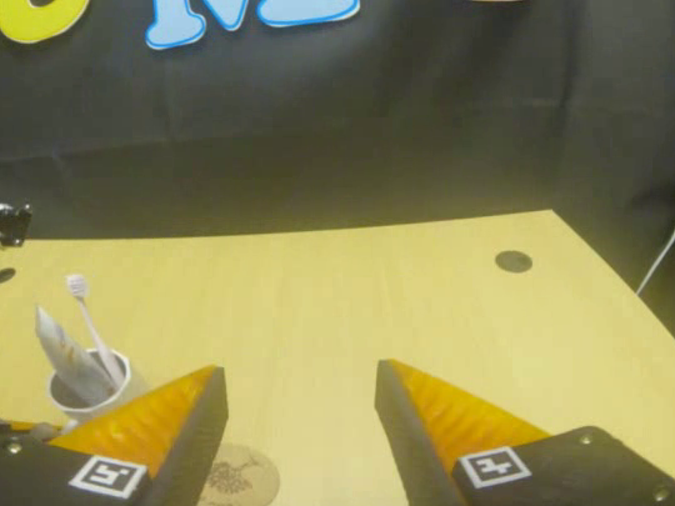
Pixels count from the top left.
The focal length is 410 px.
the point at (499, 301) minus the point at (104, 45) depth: -7.7 cm.
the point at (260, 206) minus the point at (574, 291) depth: 23.2 cm.
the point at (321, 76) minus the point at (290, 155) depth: -8.5 cm.
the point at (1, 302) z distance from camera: 46.3 cm.
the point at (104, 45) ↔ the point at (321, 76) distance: 42.0 cm.
